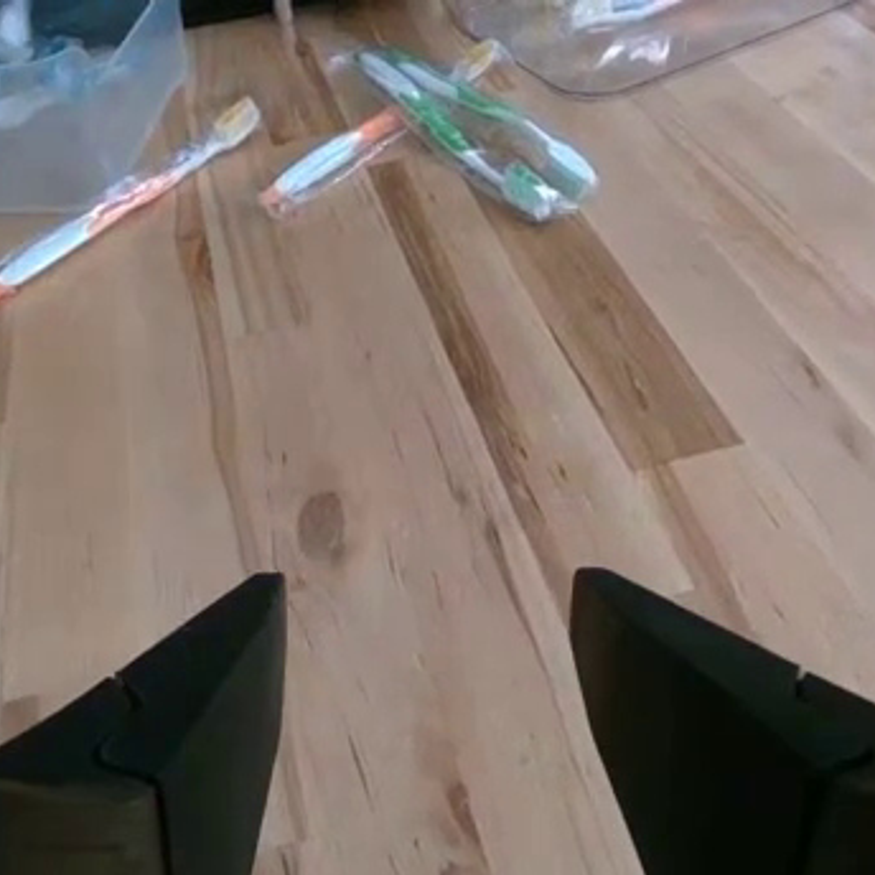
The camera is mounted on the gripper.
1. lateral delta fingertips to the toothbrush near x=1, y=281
left 18.5 centimetres
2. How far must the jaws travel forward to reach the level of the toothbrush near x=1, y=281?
29.9 centimetres
